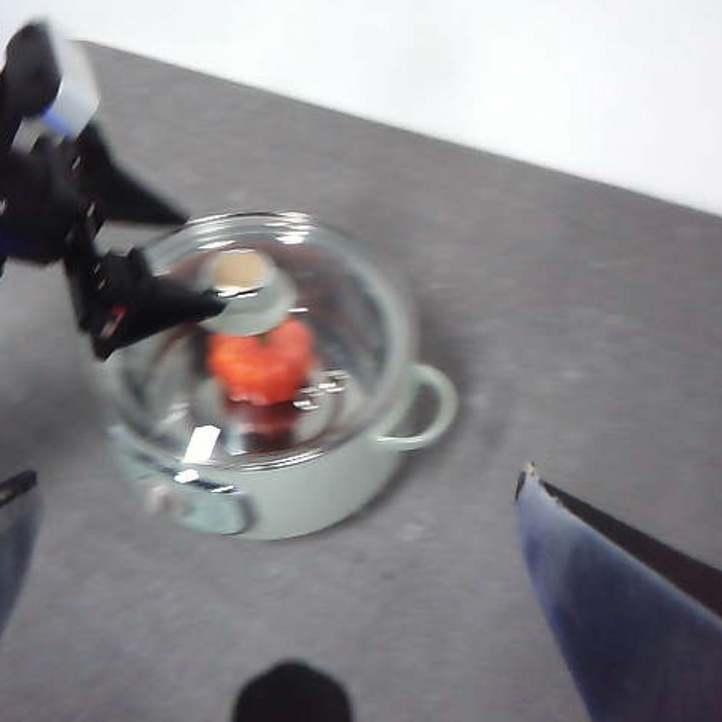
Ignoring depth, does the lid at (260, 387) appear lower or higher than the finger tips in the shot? The lid at (260, 387) is higher in the shot.
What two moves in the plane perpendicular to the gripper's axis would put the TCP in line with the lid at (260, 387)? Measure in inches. The alignment correction needed for the lid at (260, 387) in the gripper frame is 0.6 in left and 5.6 in down.
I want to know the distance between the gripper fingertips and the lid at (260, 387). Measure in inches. The straight-line distance between the gripper tips and the lid at (260, 387) is 15.7 in.
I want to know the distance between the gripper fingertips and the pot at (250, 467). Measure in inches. The straight-line distance between the gripper tips and the pot at (250, 467) is 11.9 in.
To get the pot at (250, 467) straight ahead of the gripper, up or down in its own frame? To aim directly at the pot at (250, 467), the end effector must shift, in its own frame, down.
